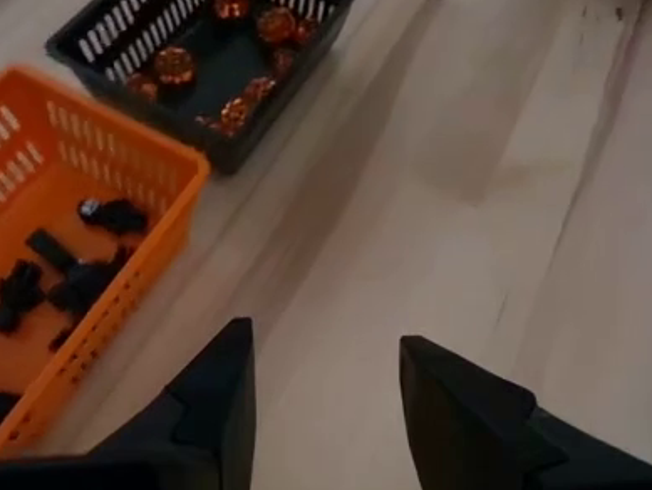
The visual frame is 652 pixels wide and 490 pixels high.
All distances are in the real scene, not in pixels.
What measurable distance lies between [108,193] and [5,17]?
0.523ft

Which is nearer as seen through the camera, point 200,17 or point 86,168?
point 86,168

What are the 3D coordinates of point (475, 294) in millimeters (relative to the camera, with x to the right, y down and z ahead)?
(78, 26, 286)

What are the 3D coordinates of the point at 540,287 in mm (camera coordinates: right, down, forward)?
(114, 23, 292)

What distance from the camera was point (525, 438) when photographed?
6.6 centimetres

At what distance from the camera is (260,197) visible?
0.987ft

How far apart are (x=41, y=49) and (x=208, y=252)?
180 mm

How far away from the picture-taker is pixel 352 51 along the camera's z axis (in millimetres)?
362

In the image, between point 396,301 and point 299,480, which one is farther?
point 396,301

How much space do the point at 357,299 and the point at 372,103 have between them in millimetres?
133

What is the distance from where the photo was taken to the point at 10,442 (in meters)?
0.188

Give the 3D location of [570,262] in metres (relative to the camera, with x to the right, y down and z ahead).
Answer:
(0.134, 0.010, 0.302)

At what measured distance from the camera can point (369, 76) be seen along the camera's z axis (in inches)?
13.91

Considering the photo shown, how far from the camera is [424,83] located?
1.169 ft

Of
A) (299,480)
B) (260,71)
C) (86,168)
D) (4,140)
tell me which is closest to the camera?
(299,480)

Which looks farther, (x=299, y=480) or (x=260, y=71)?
(x=260, y=71)

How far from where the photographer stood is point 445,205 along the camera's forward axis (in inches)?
12.28

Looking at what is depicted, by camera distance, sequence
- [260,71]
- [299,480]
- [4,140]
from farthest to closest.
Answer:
[260,71] → [4,140] → [299,480]

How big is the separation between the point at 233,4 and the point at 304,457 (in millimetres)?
281

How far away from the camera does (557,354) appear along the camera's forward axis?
0.903ft

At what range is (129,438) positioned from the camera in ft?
0.206

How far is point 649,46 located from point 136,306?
15.34 inches

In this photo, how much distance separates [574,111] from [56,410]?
0.343 metres
